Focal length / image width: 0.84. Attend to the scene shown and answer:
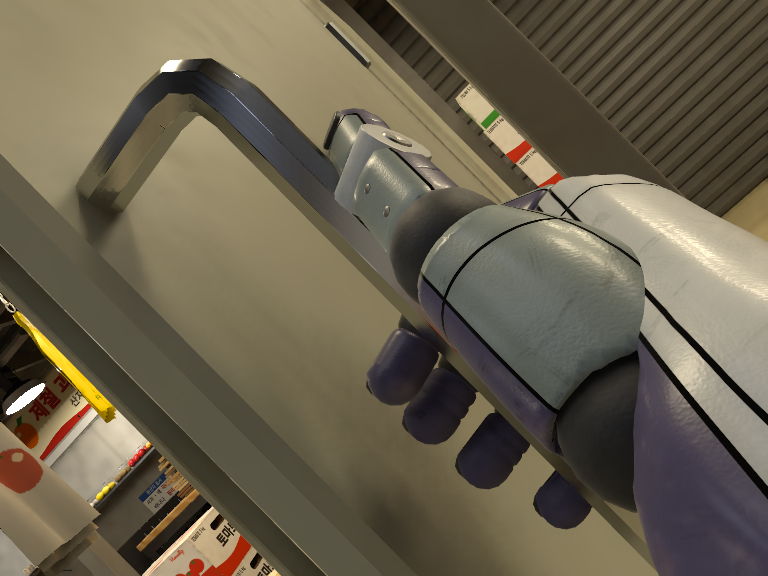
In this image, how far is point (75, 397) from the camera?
16.503 ft

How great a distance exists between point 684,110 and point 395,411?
4.23 metres

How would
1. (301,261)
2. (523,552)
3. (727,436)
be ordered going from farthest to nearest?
(301,261)
(523,552)
(727,436)

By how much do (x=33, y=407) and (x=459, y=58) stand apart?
5.37 m

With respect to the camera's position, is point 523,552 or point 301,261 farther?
point 301,261

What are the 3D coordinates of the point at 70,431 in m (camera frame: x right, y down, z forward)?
(-2.460, 1.126, 5.101)

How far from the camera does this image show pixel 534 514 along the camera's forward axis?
0.714 feet

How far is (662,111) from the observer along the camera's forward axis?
3899 millimetres

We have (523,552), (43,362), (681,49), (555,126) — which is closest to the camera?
(523,552)

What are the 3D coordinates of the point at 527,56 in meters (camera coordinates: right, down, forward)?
(0.158, -0.255, 0.717)

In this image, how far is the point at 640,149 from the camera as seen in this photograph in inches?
155.76

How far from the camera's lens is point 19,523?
21.79 inches

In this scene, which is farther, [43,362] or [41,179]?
[43,362]

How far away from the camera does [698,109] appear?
3.86m

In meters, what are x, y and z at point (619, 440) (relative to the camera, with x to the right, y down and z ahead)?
(0.028, 0.018, 0.077)

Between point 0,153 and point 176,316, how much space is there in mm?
57

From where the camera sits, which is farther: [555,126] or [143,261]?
[555,126]

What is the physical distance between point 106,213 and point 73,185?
11mm

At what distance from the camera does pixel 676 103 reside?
3.88 meters

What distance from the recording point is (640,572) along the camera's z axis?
0.800ft

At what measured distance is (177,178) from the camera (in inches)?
8.15

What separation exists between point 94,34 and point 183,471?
0.55m
